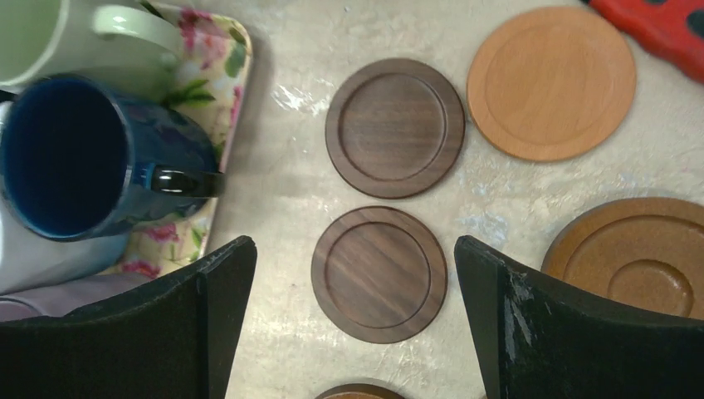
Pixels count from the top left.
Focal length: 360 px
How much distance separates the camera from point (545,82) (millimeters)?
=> 209 millimeters
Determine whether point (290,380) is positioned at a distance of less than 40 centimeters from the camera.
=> yep
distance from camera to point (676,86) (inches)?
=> 7.8 inches
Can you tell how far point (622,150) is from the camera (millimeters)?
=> 205 millimeters
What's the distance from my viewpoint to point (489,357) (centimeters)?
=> 11.3 centimeters
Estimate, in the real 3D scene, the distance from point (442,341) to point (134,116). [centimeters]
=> 22.5 centimeters
